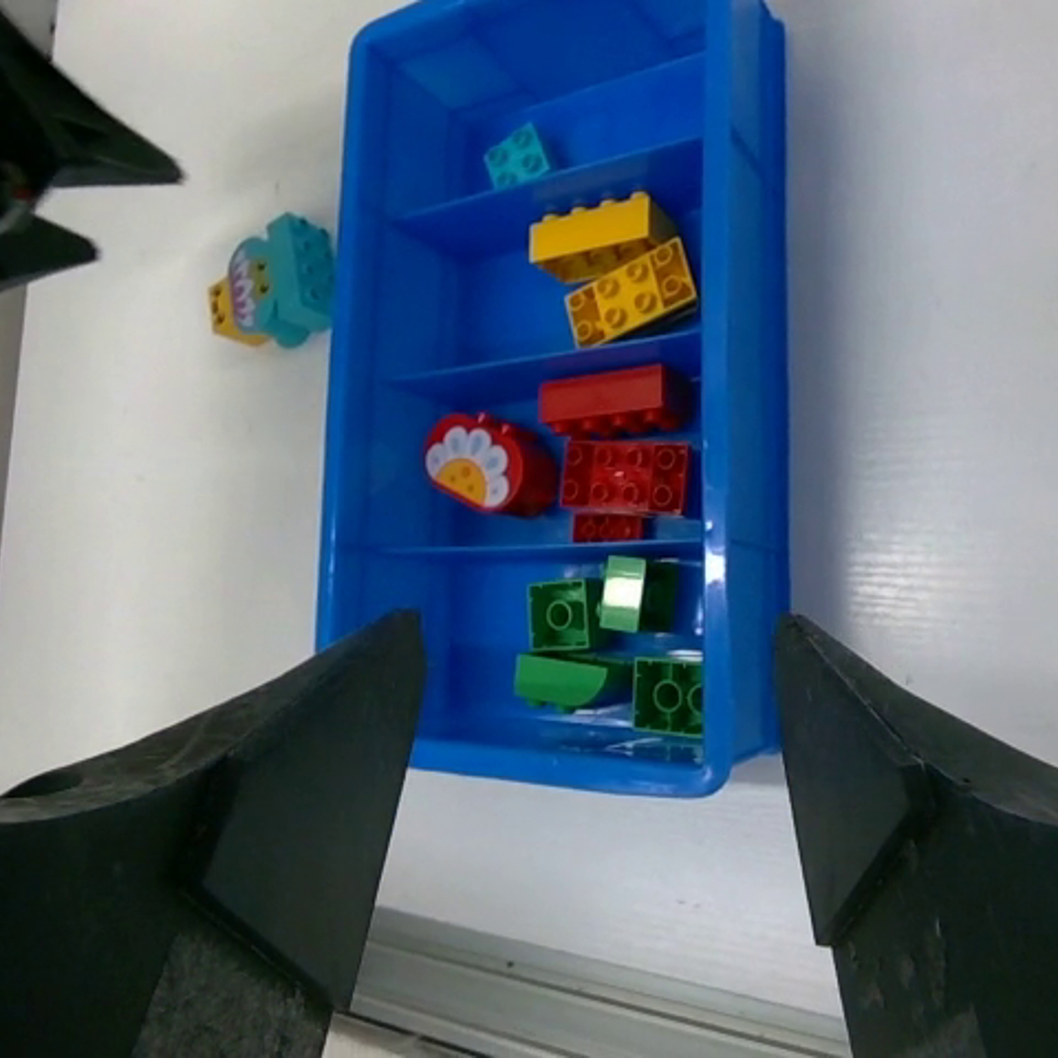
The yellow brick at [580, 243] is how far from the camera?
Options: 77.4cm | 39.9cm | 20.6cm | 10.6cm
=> 39.9cm
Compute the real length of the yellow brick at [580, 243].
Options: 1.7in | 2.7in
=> 2.7in
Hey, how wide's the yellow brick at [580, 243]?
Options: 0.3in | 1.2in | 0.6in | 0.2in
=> 1.2in
